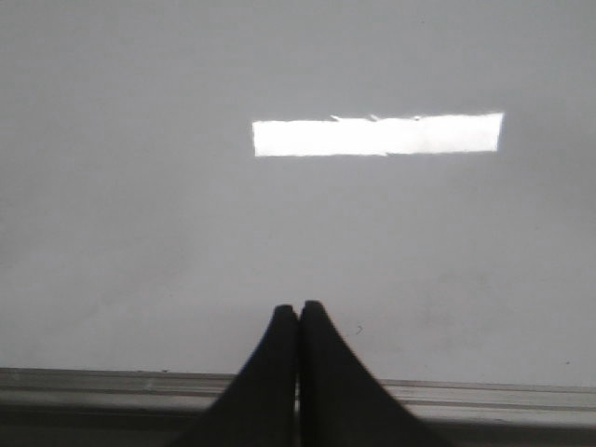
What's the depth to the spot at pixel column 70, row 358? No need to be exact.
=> The camera is 25 centimeters from the spot at pixel column 70, row 358.
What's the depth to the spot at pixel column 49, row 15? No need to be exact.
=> The camera is 33 centimeters from the spot at pixel column 49, row 15.
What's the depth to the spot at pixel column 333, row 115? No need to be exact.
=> The camera is 29 centimeters from the spot at pixel column 333, row 115.
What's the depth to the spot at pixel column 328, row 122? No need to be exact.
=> The camera is 28 centimeters from the spot at pixel column 328, row 122.
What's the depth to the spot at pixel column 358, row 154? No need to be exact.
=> The camera is 28 centimeters from the spot at pixel column 358, row 154.
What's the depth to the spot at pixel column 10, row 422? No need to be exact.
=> The camera is 25 centimeters from the spot at pixel column 10, row 422.
